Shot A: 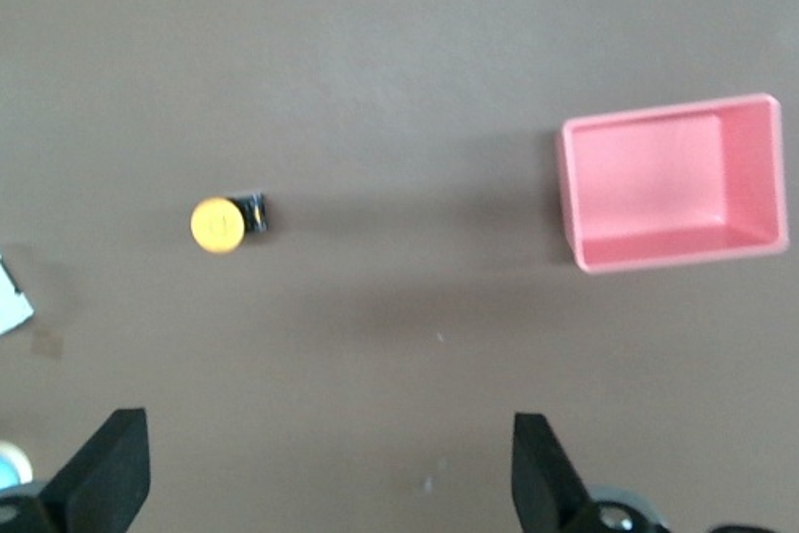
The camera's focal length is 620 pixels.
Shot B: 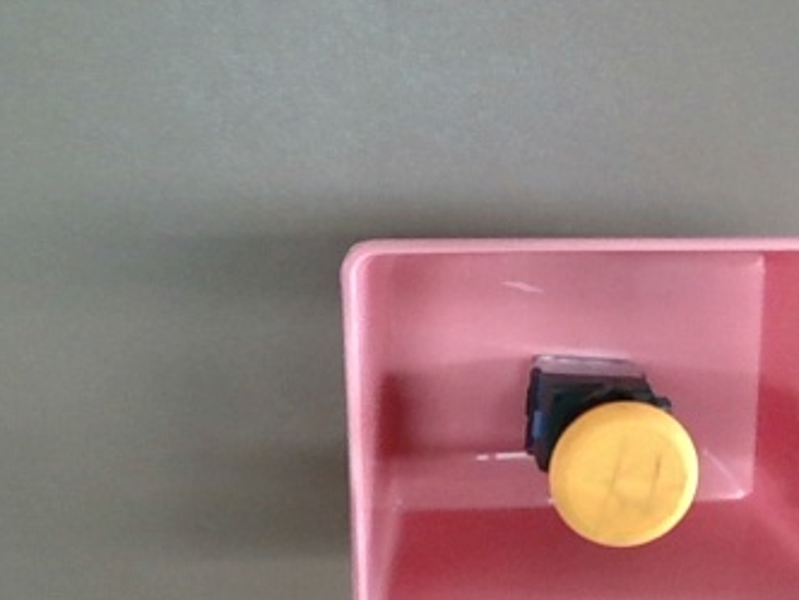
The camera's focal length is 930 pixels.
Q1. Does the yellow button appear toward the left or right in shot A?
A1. left

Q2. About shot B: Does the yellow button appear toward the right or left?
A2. right

